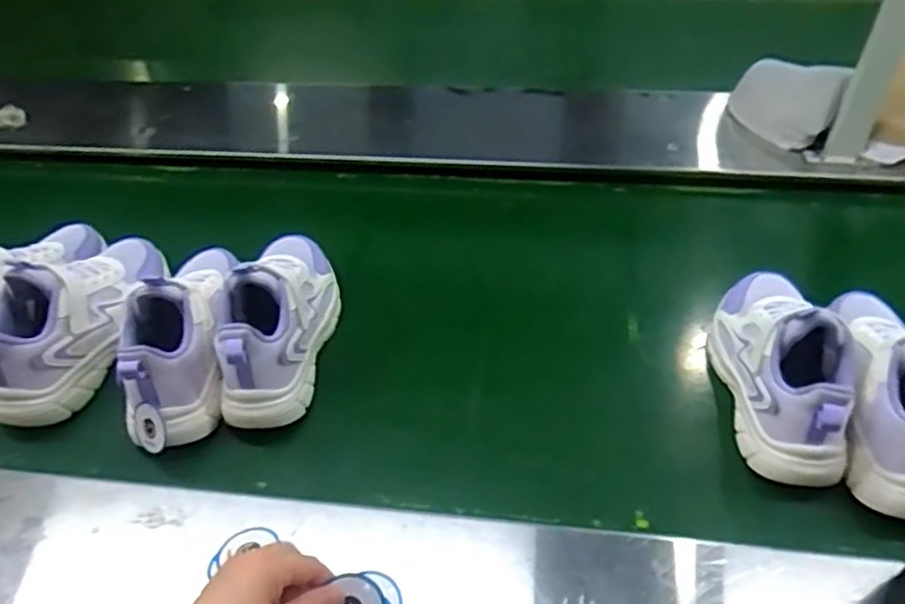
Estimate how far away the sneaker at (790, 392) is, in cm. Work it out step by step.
Opposite edges: (779, 274), (779, 484)
Physical span across the view ≈ 19.2 cm
Span in pixels = 484 − 274 = 210 px
Focal length ≈ 680 px
Distance = focal length × physical span / span in pixels = 680 × 19.2 / 210 = 62.2 cm
